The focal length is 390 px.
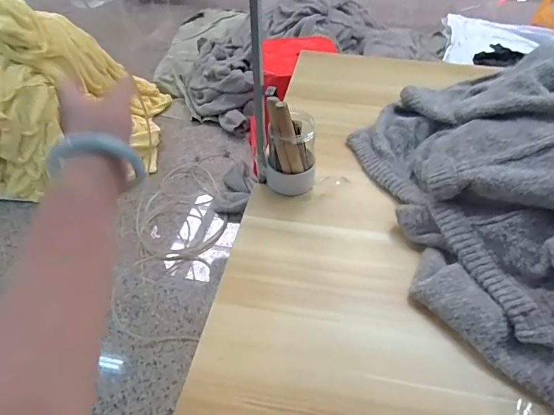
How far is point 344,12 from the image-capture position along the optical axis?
1873mm

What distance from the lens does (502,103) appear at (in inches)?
21.21

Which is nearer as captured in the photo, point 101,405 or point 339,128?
point 339,128

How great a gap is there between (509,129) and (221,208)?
1.20 metres

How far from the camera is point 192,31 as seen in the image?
102.65 inches

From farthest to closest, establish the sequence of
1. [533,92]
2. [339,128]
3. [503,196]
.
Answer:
[339,128], [533,92], [503,196]

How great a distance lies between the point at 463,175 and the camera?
513 mm

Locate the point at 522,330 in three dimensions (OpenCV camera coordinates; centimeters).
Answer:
(27.7, 13.9, 43.2)

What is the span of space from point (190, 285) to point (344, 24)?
1.35 m

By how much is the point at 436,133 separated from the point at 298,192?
26.9cm

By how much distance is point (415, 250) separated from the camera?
563mm

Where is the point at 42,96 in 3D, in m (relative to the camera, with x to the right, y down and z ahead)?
(-0.932, -0.444, 1.588)

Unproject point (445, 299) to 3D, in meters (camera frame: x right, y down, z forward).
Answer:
(0.209, 0.114, 0.478)

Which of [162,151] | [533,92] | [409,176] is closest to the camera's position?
[533,92]

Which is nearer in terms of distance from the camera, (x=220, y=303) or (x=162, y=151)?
(x=220, y=303)

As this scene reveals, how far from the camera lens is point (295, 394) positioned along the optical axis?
17.07 inches

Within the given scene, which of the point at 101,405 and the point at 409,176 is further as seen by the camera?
the point at 101,405

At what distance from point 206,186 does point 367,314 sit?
49.72 inches

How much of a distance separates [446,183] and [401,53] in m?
1.48

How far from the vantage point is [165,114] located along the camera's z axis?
203.4cm

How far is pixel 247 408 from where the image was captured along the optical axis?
0.43 metres

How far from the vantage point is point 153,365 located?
46.28 inches

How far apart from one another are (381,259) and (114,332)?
99.2cm
